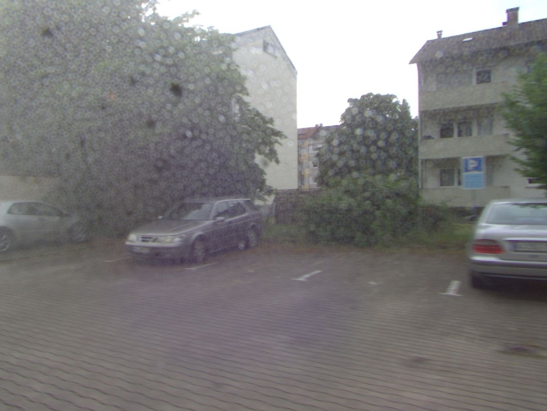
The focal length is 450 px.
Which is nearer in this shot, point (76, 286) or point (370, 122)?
point (76, 286)

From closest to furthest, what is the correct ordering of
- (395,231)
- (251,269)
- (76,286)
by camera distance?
(76,286) < (251,269) < (395,231)

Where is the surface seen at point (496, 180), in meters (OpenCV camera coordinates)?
(12.77, -1.42, 27.39)

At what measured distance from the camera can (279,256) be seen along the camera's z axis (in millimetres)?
11276

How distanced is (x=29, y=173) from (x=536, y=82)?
1595 centimetres

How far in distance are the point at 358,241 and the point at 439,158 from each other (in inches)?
655

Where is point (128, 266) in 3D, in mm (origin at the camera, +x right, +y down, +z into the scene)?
(-3254, 1303, 9767)

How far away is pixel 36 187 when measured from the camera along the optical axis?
16.2 meters

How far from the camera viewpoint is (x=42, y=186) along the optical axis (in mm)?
16475

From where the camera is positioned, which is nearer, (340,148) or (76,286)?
(76,286)

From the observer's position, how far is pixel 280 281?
26.7ft

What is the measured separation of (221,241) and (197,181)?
4.02 metres

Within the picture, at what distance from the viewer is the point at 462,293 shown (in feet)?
24.3

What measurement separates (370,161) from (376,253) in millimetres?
43710

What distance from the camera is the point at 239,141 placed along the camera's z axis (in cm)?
1495

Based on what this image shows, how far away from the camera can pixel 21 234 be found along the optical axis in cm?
1230

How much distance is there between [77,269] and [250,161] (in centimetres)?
732

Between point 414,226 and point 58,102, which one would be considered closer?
point 414,226

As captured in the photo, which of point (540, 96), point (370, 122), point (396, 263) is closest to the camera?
point (396, 263)

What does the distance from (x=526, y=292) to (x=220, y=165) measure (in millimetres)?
9818

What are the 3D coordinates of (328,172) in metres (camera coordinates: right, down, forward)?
(6.29, -3.66, 52.97)

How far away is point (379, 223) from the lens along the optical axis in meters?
12.6

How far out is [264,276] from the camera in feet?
28.6
